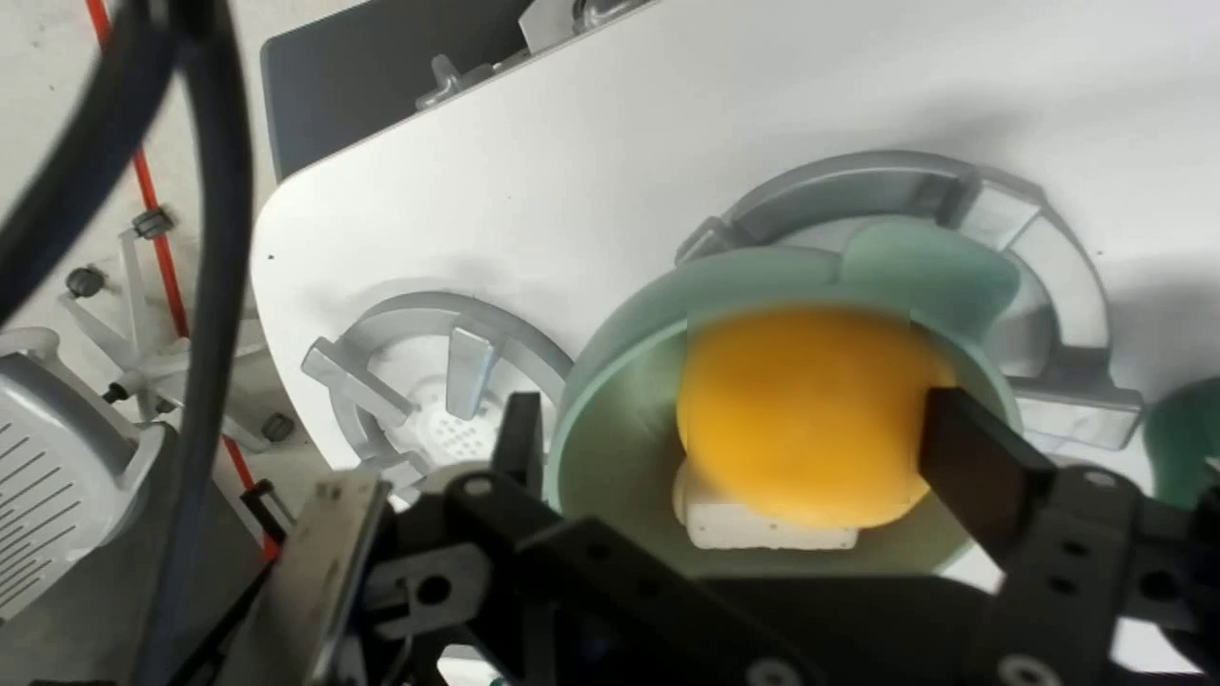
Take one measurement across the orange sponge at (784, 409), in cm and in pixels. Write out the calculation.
Real size: about 5.7 cm
Edges: (680, 389), (920, 437)
Size in pixels = sqrt((920 - 680)^2 + (437 - 389)^2) = 245 px
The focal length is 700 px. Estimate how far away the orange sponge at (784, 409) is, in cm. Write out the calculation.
Distance = focal length * real size / size in pixels = 700 * 5.7 / 245 = 16.3 cm
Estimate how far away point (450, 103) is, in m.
0.227
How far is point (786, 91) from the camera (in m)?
0.194
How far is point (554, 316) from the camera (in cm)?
26.2
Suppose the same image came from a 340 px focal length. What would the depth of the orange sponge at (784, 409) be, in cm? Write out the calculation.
Distance = focal length * real size / size in pixels = 340 * 5.7 / 245 = 7.9 cm
